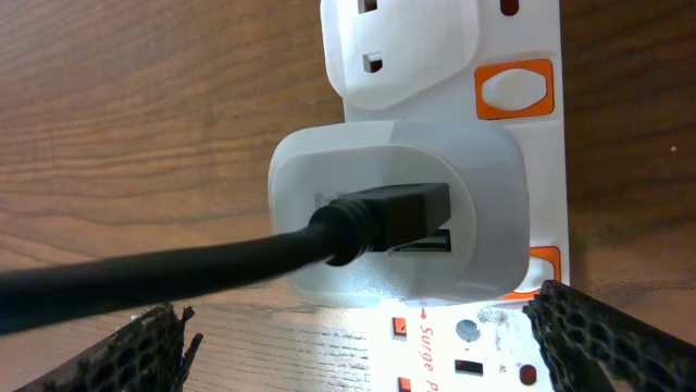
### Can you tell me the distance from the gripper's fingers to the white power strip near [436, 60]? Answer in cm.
7.8

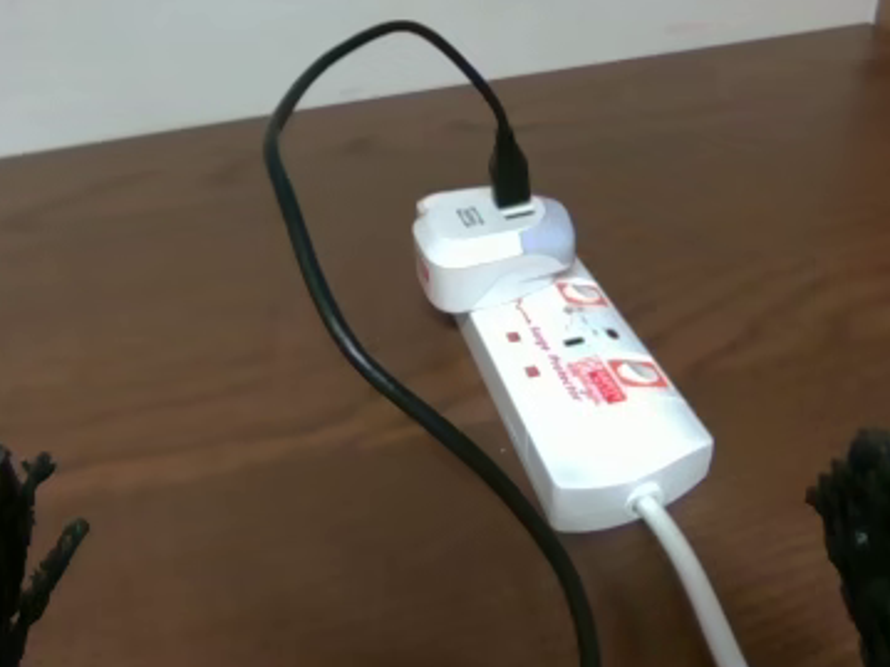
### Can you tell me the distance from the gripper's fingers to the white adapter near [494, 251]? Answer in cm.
25.0

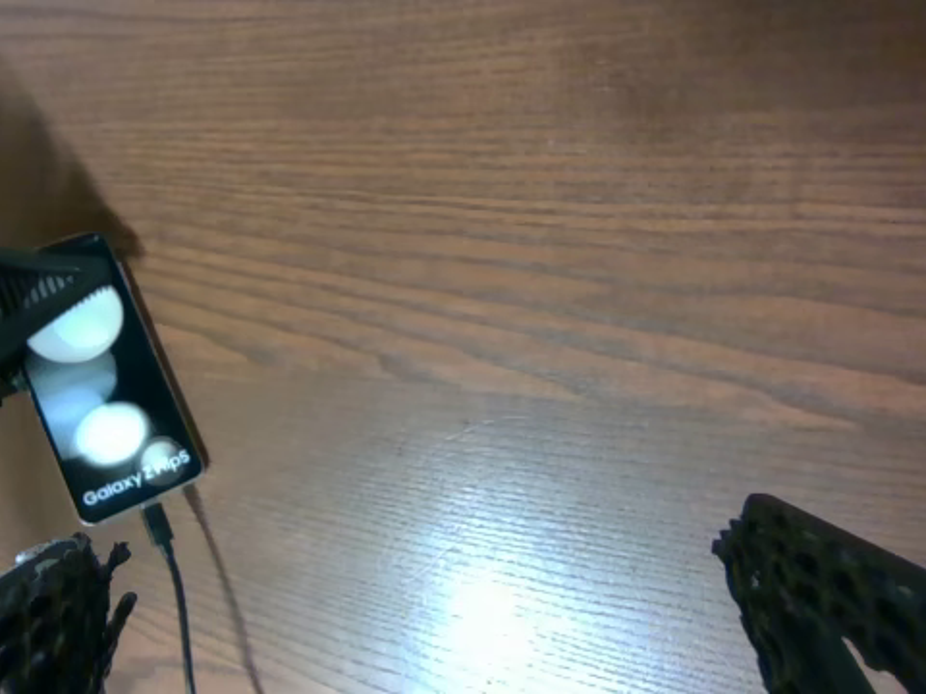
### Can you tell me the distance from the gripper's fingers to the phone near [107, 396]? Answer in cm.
30.1

